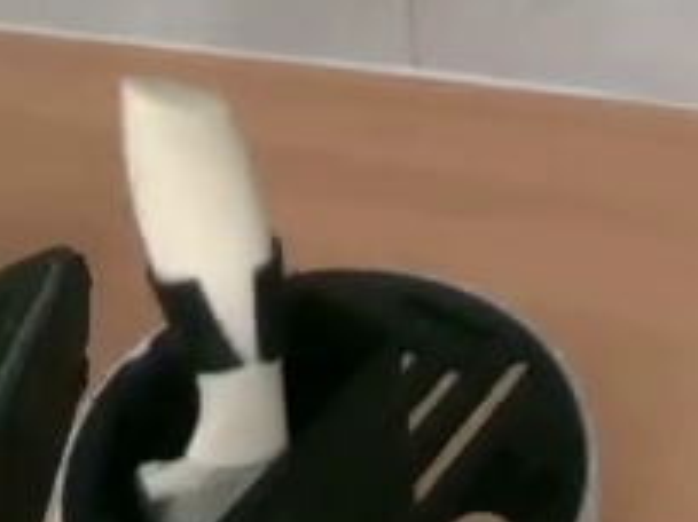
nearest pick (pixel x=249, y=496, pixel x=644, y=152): pixel x=249, y=496
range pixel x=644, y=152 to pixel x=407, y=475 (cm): 47.7
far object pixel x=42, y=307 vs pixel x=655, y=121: pixel x=655, y=121
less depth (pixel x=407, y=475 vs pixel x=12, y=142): pixel x=407, y=475
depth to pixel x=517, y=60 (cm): 77.6
